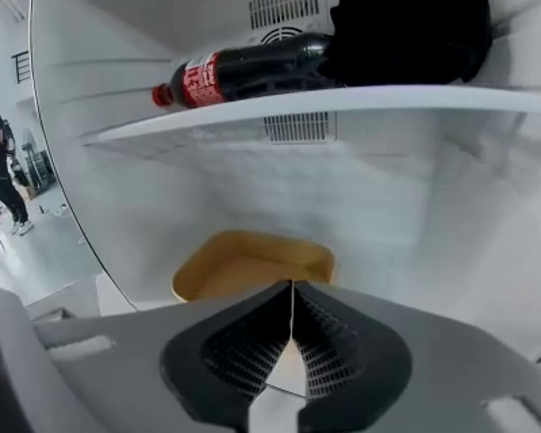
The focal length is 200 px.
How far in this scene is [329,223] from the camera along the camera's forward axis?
28.8 cm

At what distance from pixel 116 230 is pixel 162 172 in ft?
0.34

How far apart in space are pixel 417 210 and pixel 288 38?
0.24 m

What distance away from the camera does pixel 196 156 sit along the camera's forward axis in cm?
33.0

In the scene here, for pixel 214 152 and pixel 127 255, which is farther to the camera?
pixel 214 152

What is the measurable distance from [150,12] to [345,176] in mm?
350

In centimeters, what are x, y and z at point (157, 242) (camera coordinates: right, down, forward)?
(-16.4, 4.2, 28.8)

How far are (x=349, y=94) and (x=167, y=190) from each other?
29.9cm

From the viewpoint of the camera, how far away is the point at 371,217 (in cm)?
24.9

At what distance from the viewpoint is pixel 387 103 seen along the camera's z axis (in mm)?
53

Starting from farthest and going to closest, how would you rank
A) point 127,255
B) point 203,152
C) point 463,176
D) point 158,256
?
point 203,152
point 158,256
point 127,255
point 463,176

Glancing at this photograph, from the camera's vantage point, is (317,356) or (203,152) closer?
(317,356)

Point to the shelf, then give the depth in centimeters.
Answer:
(327, 100), 6.1 centimeters

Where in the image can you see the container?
[253, 259]

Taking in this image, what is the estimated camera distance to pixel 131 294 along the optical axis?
10.37 inches

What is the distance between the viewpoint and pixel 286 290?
0.346 feet

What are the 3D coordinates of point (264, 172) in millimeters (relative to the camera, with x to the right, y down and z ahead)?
(-10, -64, 296)

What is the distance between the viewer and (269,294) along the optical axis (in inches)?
3.92

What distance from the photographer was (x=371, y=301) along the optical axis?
85 millimetres
